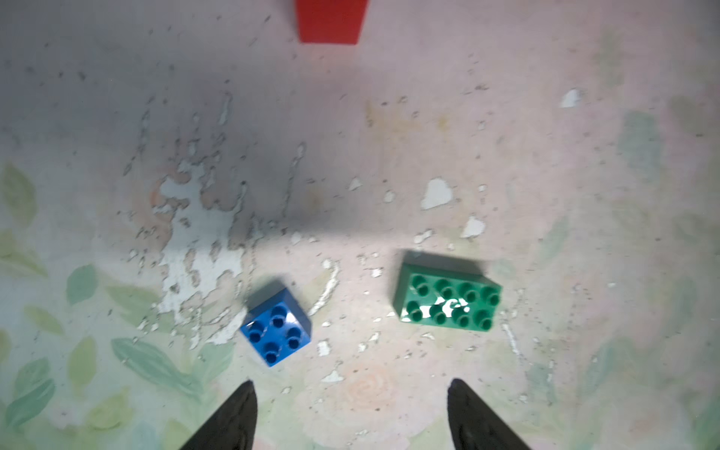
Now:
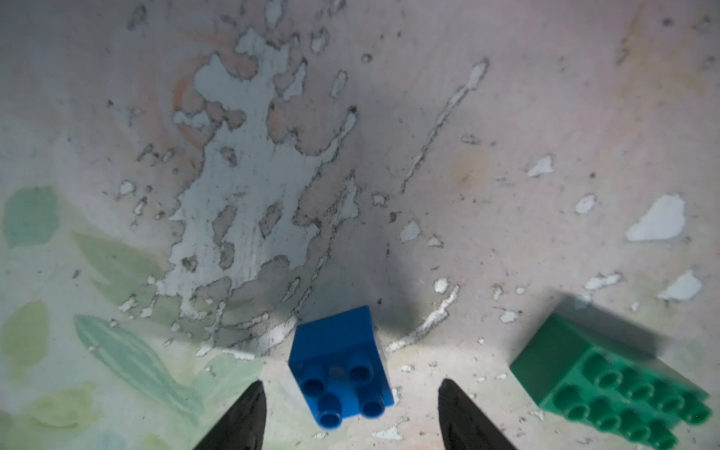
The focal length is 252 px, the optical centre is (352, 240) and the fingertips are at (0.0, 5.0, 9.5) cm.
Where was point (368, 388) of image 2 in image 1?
[288, 331]
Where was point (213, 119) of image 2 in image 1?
[172, 206]
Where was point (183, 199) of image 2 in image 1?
[164, 252]
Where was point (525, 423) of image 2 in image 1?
[423, 345]
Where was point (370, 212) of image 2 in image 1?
[270, 232]
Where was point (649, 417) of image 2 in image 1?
[470, 309]
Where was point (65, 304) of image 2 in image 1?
[104, 334]
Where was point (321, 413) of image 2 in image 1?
[265, 354]
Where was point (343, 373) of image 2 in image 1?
[270, 324]
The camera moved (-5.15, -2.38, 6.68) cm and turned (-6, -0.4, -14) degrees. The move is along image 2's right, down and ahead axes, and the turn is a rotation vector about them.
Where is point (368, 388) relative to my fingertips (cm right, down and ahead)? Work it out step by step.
Same point in image 1: (288, 331)
Lens distortion: small
Without the rotation = (288, 331) rotated by (6, 0.4, 14) degrees = (275, 285)
Shift in y = 285 - 388 = -103 px
Pixels from centre = 285 - 240 = 45 px
Depth = (focal length * move down - pixels from centre * move ahead) / shift = (252 * (-2.38) - 45 * 6.68) / (-103) = (-599.76 - 300.6) / (-103) = -900.36 / (-103) = 8.7 cm
Right of the camera: about 0.6 cm
Down from the camera: about 4.8 cm
Offset = (right, down, depth) - fingertips = (0.6, 4.8, 8.7) - (0.0, 5.0, 9.5) = (0.6, -0.2, -0.8) cm
Between the fingers? yes
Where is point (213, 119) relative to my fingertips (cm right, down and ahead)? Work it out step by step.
Same point in image 1: (172, 206)
Lens distortion: small
Without the rotation = (172, 206) rotated by (6, 0.4, 14) degrees = (187, 135)
Shift in x = 187 - 213 = -26 px
Pixels from centre = 187 - 352 = -165 px
Depth = (focal length * move right - pixels from centre * move ahead) / shift = (252 * (-5.15) - (-165) * 6.68) / (-26) = (-1297.8 - (-1102.2)) / (-26) = -195.6 / (-26) = 7.5 cm
Right of the camera: about -4.1 cm
Down from the camera: about -3.4 cm
Offset = (right, down, depth) - fingertips = (-4.1, -3.4, 7.5) - (0.0, 5.0, 9.5) = (-4.1, -8.4, -2.0) cm
Between the fingers? no
